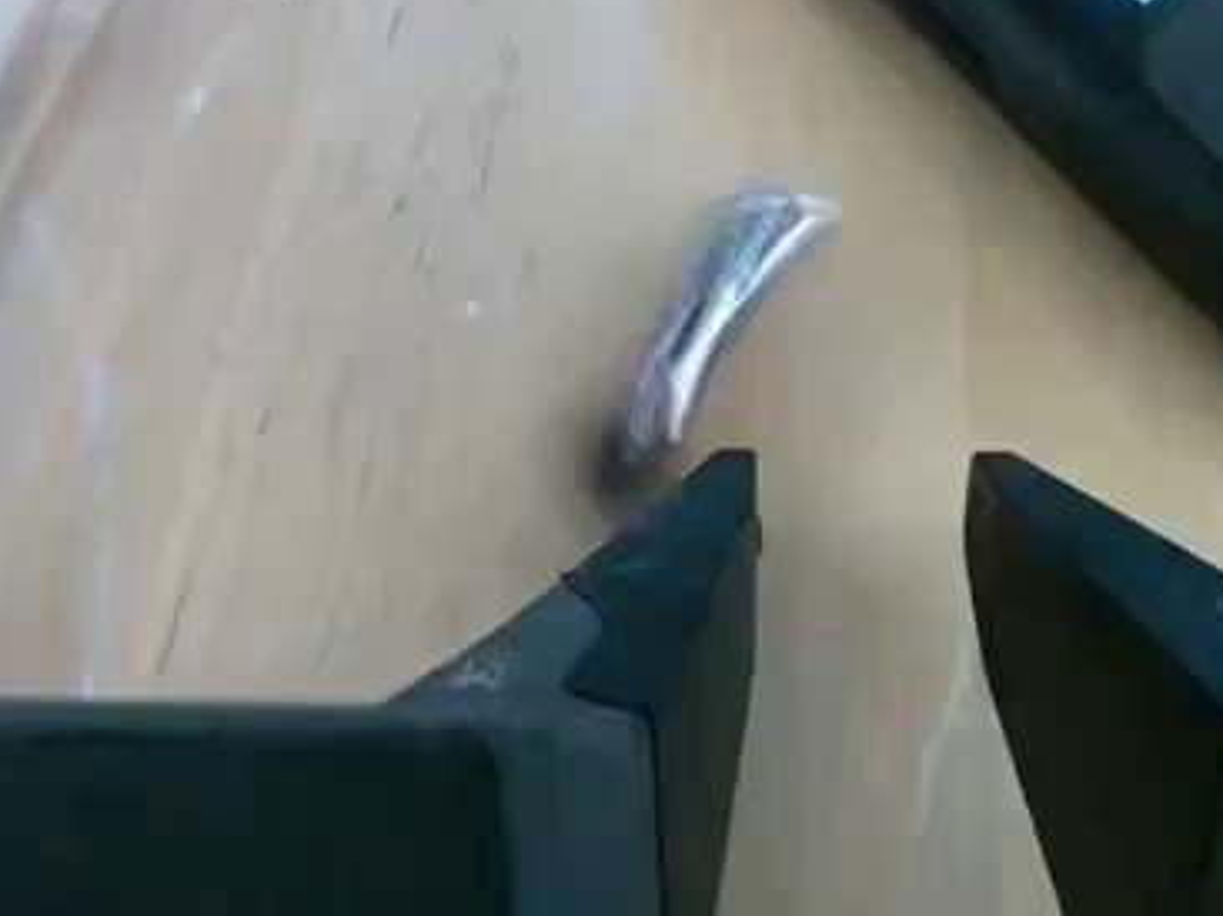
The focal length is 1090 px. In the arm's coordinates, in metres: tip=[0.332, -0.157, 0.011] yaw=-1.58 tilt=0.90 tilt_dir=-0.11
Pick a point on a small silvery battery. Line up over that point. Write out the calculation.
Small silvery battery: at (710, 322)
Where the gripper would land: (826, 542)
Offset right in the picture ≈ -0.014 m
Offset up in the picture ≈ 0.023 m
Picture right, in the arm's axes = (cos(yaw), sin(yaw)) = (cos(-1.58), sin(-1.58)) = (-0.009, -1.000)
Picture up, in the arm's axes = (-sin(yaw), cos(yaw)) = (1.000, -0.009)
Move = offset right × picture right + offset up × picture up = -0.014 × (-0.009, -1.000) + 0.023 × (1.000, -0.009) = (0.023, 0.014) m
Target = tip + move = (0.332, -0.157) + (0.023, 0.014) = (0.355, -0.143) m
Length of the move = √(0.023² + 0.014²) = 0.027 m
Lined up before the move (within 0.02 m)? 0.027 ≥ 0.02, so no
